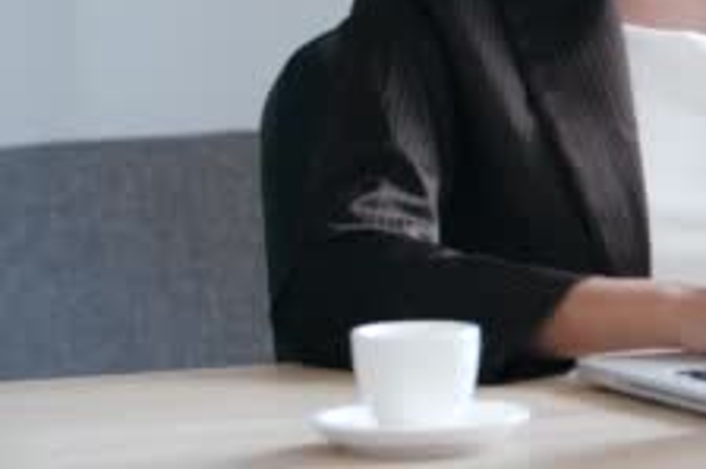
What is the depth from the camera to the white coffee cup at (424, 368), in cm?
268.6
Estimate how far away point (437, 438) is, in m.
2.67
